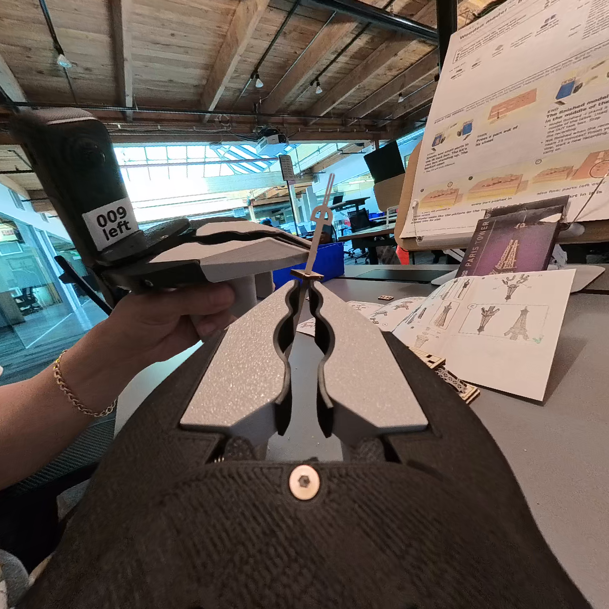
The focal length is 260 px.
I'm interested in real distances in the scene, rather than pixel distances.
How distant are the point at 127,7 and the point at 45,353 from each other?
3992 mm

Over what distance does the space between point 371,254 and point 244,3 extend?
311.0 cm

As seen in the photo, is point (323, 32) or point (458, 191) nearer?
point (458, 191)

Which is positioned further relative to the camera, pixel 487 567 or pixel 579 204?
pixel 579 204

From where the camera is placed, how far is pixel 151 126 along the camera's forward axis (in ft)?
14.124

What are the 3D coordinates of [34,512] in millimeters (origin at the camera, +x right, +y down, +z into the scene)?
(-294, 227, 278)

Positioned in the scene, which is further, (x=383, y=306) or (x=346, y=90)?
(x=346, y=90)

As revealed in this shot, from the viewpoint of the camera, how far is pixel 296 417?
0.241 m

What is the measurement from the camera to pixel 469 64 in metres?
0.477

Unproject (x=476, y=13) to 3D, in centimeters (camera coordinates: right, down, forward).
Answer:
(261.9, -443.4, 388.9)

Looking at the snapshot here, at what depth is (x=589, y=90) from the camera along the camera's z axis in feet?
1.084

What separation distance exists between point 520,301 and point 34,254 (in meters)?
6.952

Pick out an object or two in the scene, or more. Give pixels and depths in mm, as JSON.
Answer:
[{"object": "grey table", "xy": [543, 461], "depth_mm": 158}]

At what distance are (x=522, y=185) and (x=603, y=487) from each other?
0.389 m

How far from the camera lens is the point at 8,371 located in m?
3.014

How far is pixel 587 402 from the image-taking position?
19.1cm

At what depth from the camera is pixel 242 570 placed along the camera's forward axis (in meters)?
0.040

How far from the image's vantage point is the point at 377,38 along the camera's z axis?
3948 millimetres
